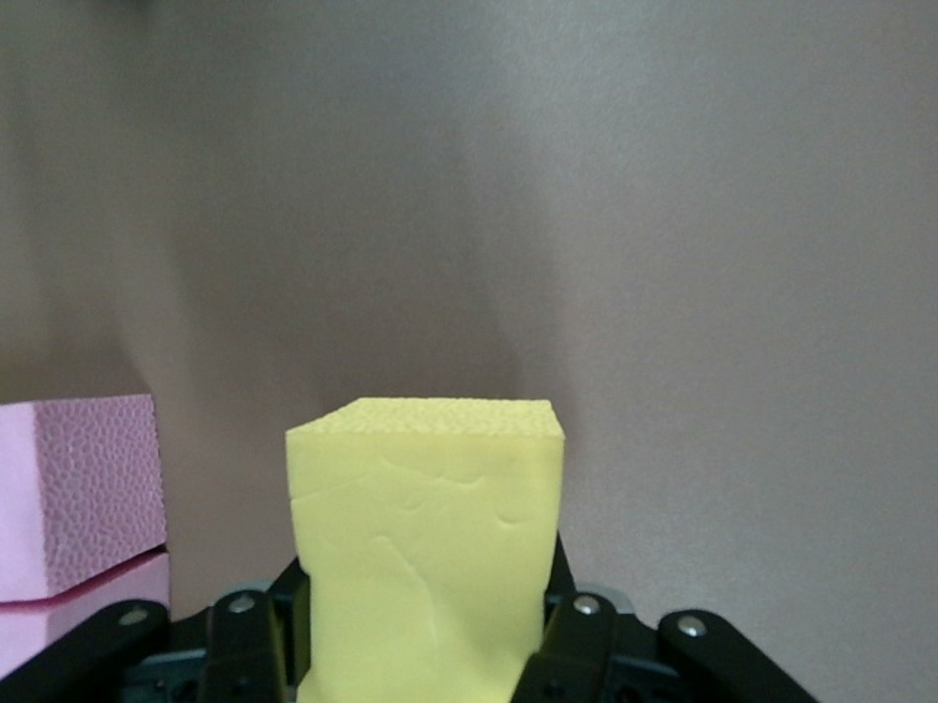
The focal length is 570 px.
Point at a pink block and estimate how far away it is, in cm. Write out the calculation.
Position in the image: (78, 491)
Endpoints: (72, 400), (84, 581)
Size in pixels = sqrt((84 - 72)^2 + (581 - 400)^2) = 181 px
Real size: about 6.0 cm
Depth = focal length * real size / size in pixels = 570 * 6.0 / 181 = 18.9 cm
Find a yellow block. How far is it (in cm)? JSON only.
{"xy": [430, 549], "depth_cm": 12.0}
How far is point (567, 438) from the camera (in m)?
0.21
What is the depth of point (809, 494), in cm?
20.2
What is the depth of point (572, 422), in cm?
21.1
